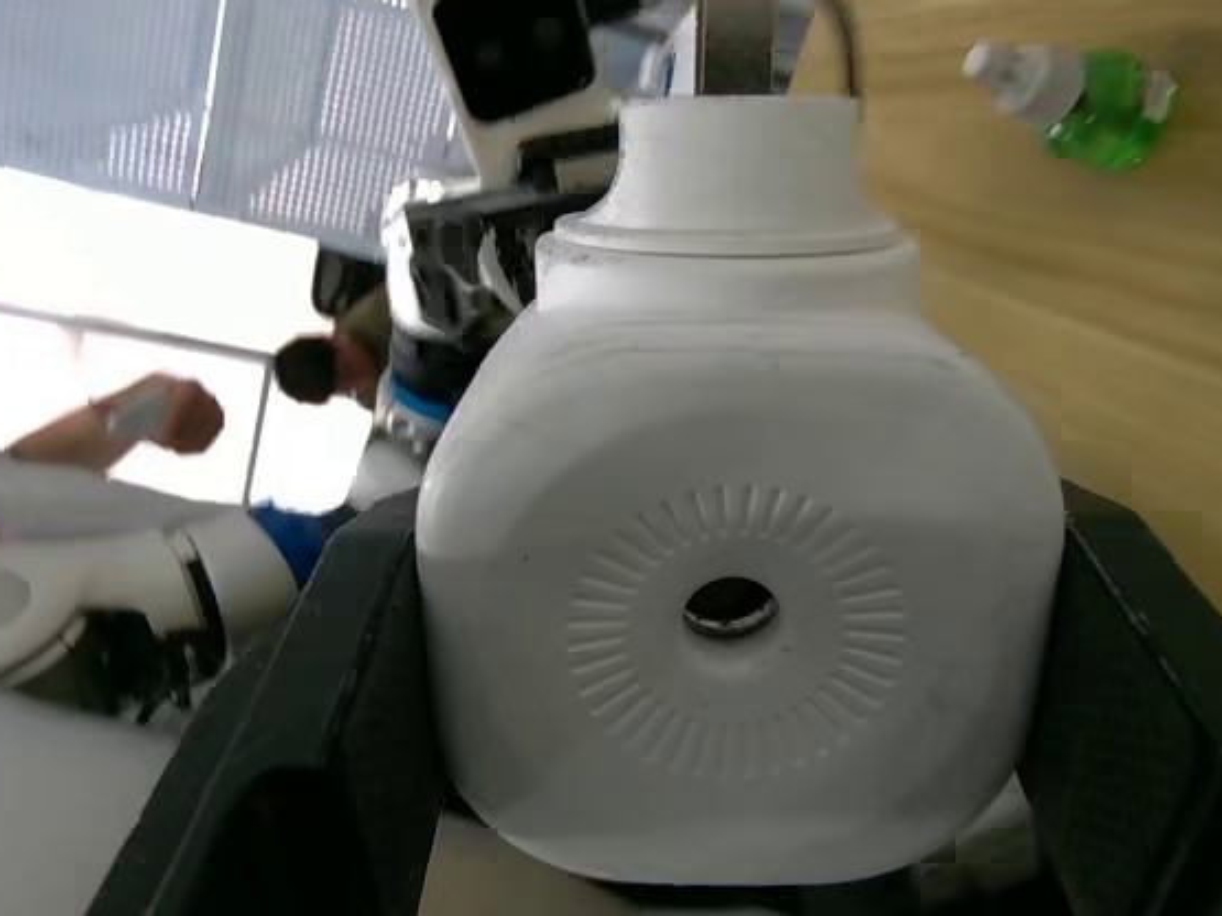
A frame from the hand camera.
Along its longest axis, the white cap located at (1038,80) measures 4 centimeters.
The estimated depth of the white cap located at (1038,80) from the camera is 31 centimeters.
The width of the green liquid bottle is 4 centimeters.
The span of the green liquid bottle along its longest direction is 8 centimeters.
